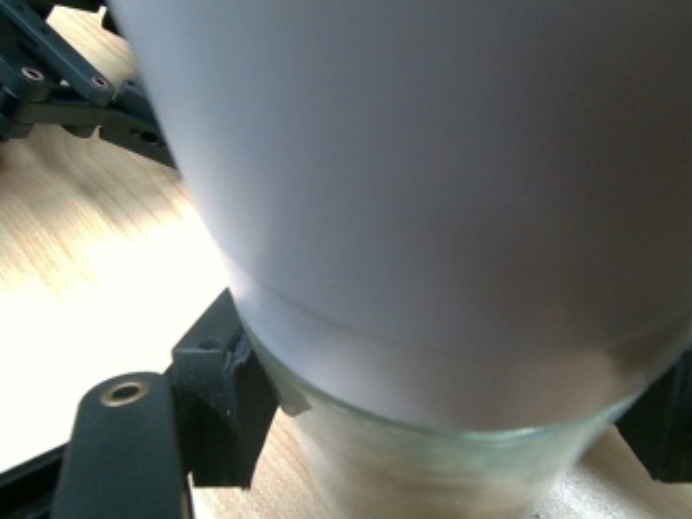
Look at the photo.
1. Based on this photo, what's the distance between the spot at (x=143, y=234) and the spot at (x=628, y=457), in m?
Approx. 0.167 m.
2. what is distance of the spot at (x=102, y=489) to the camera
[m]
Approx. 0.053 m.
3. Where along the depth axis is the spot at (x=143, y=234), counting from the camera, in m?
Approx. 0.177 m.
